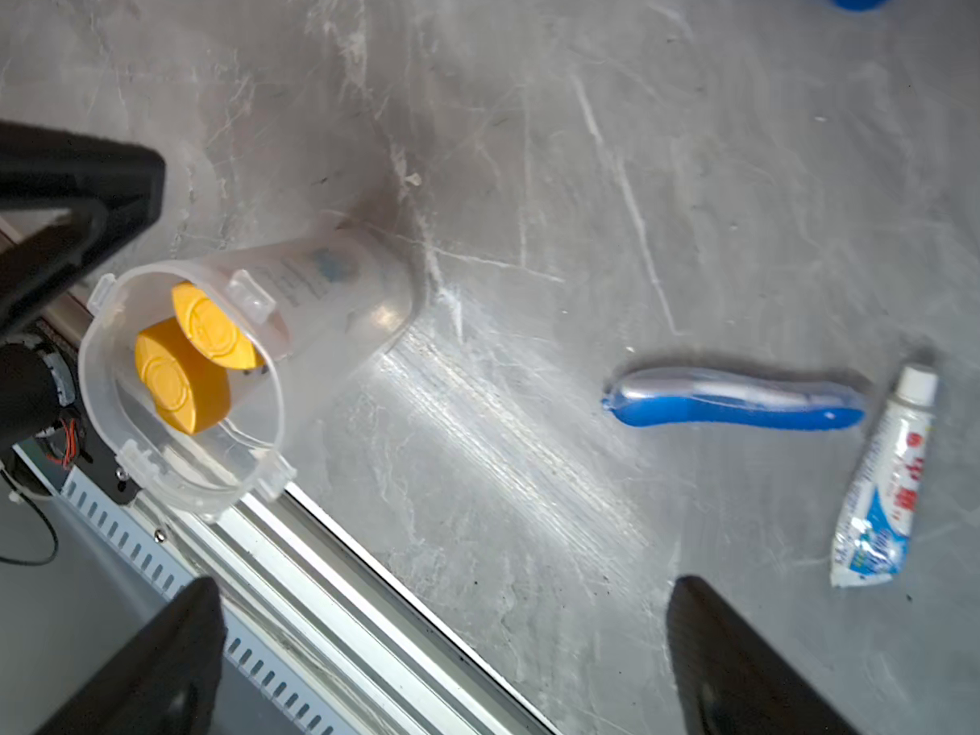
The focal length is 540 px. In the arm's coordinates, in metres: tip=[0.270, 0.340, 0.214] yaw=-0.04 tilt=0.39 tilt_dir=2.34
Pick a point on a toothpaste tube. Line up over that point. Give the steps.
Toothpaste tube: pixel (882, 495)
Where the gripper would land: (556, 326)
Error right in the picture ≈ 0.144 m
Error up in the picture ≈ -0.057 m
Picture right, in the arm's axes = (cos(yaw), sin(yaw)) = (cos(-0.04), sin(-0.04)) = (0.999, -0.040)
Picture up, in the arm's axes = (-sin(yaw), cos(yaw)) = (0.040, 0.999)
Move = error right · picture right + error up · picture up = 0.144 · (0.999, -0.040) + (-0.057) · (0.040, 0.999) = (0.142, -0.063) m
New position = tip + move = (0.270, 0.340) + (0.142, -0.063) = (0.412, 0.277) m
Length of the move = √(0.142² + (-0.063)²) = 0.155 m
Lined up already (within 0.02 m)? 0.155 ≥ 0.02, so no
